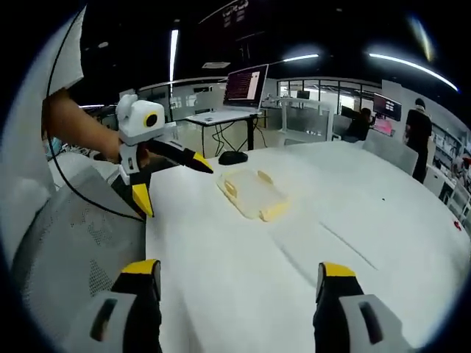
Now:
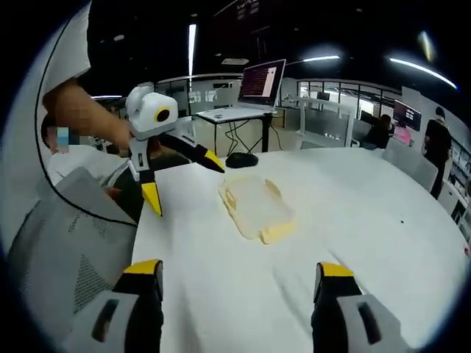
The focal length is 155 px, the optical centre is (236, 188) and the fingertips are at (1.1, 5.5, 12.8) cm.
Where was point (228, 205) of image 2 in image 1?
[228, 194]
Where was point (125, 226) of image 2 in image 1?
[134, 221]
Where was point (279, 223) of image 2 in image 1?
[276, 205]
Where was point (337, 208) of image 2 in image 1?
[324, 191]
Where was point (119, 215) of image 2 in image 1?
[129, 210]
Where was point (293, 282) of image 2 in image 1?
[294, 248]
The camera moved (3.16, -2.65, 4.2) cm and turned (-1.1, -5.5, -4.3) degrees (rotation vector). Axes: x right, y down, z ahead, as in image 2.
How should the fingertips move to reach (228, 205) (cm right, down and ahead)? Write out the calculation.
Match in image 1: (228, 194)
Lens distortion: small
With the camera's turn undone = (228, 194) rotated by (1.1, 5.5, 4.3) degrees = (243, 191)
Parallax in x = 243 - 228 = 15 px
Pixels from centre = 243 - 236 = 7 px
Depth = (focal length * move right - pixels from centre * move ahead) / parallax = (155 * 3.16 - 7 * 4.2) / 15 = (489.8 - 29.4) / 15 = 460.4 / 15 = 30.7 cm
Right of the camera = (x - centre x) * depth / focal length = (228 - 236) * 30.7 / 155 = -1.6 cm
Down from the camera = (y - centre y) * depth / focal length = (205 - 188) * 30.7 / 155 = 3.4 cm
From the fingertips = (right, down, depth) - fingertips = (-1.6, 3.4, 30.7) - (1.1, 5.5, 12.8) = (-2.7, -2.1, 17.9) cm
Between the fingers? no
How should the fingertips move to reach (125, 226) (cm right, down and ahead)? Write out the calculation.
Match in image 1: (134, 221)
Lens distortion: too large to triangulate
Estimated depth: about 23.6 cm
Right of the camera: about -21.3 cm
Down from the camera: about 7.2 cm
From the fingertips = (right, down, depth) - fingertips = (-21.3, 7.2, 23.6) - (1.1, 5.5, 12.8) = (-22.4, 1.7, 10.8) cm
Between the fingers? no
